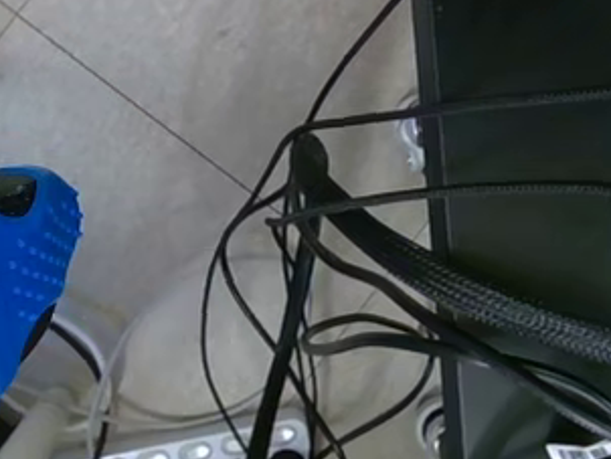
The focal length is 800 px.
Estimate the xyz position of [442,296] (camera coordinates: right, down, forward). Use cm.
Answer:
(4.9, 2.4, 29.1)

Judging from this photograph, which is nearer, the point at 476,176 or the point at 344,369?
the point at 476,176

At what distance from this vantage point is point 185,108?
703 mm

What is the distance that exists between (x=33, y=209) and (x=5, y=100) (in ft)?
2.098

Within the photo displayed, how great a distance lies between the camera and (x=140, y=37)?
69.0 cm

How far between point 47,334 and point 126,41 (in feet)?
0.906

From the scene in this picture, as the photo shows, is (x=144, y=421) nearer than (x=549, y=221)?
No

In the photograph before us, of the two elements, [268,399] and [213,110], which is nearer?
[268,399]

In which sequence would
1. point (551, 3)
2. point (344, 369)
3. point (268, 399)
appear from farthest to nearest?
point (344, 369), point (268, 399), point (551, 3)

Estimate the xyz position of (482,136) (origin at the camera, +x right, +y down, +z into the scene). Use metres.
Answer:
(0.064, -0.034, 0.288)

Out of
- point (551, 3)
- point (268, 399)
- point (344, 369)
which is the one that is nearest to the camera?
point (551, 3)

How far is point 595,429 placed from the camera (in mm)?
274

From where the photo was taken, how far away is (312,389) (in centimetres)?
73.3

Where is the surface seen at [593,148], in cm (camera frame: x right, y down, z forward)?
(10.5, -3.0, 29.0)

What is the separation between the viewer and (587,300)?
295 mm

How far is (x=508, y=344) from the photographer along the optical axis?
29.9 centimetres

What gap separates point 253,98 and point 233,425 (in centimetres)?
30.3

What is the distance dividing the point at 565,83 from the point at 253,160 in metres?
0.451

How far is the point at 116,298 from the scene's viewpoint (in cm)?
72.9

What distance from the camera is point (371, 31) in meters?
0.680

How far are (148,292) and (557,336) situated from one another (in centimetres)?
50.6

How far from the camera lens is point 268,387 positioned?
1.838 ft
